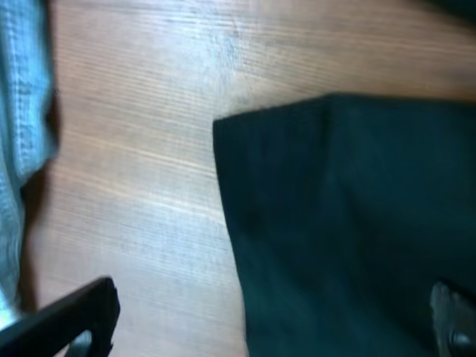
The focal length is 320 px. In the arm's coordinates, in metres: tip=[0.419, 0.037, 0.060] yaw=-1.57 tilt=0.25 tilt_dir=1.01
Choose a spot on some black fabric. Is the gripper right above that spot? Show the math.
Black fabric: at (391, 193)
Where the gripper would land: (304, 205)
Error right in the picture ≈ 0.040 m
Error up in the picture ≈ 0.010 m
Picture right, in the arm's axes = (cos(yaw), sin(yaw)) = (cos(-1.57), sin(-1.57)) = (0.001, -1.000)
Picture up, in the arm's axes = (-sin(yaw), cos(yaw)) = (1.000, 0.001)
Move = error right × picture right + error up × picture up = 0.040 × (0.001, -1.000) + 0.010 × (1.000, 0.001) = (0.010, -0.040) m
Target = tip + move = (0.419, 0.037) + (0.010, -0.040) = (0.429, -0.003) m
Distance to move = √(0.010² + (-0.040)²) = 0.041 m
Lined up (within 0.02 m)? 0.041 ≥ 0.02, so no
